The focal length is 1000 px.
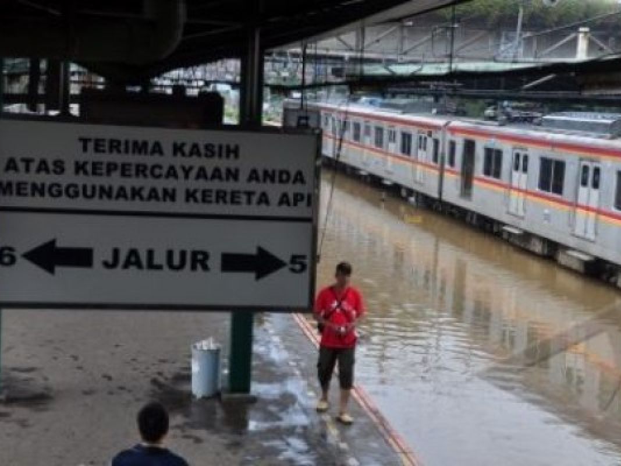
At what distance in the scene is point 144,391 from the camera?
10.9 m

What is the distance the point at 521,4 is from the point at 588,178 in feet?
13.8

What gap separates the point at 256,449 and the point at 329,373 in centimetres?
156

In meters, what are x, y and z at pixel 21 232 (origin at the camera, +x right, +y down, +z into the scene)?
(-2.10, 0.00, 7.23)

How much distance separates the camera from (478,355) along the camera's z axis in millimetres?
14958

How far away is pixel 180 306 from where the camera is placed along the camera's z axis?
7.30 metres

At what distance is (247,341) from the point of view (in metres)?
10.5

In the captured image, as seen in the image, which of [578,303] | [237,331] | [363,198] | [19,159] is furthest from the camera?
[363,198]

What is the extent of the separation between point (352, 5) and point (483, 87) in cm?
2591

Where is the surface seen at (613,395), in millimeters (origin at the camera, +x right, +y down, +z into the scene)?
(4020, 2157, 13259)

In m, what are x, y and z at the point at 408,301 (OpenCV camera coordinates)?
(1.86, 1.30, 19.00)

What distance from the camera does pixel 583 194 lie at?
22.3m

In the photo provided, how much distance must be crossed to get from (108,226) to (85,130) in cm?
74

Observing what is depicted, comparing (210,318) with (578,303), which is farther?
(578,303)

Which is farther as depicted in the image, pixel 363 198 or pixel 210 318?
pixel 363 198

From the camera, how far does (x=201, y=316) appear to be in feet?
50.4

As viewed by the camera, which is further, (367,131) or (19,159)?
(367,131)

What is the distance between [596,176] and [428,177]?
39.5 ft

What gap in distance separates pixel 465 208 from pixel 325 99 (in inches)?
922

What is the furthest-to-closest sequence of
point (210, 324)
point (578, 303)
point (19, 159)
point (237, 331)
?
1. point (578, 303)
2. point (210, 324)
3. point (237, 331)
4. point (19, 159)

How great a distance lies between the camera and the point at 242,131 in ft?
24.5

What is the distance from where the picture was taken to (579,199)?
887 inches

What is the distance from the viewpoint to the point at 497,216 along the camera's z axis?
27.5 m
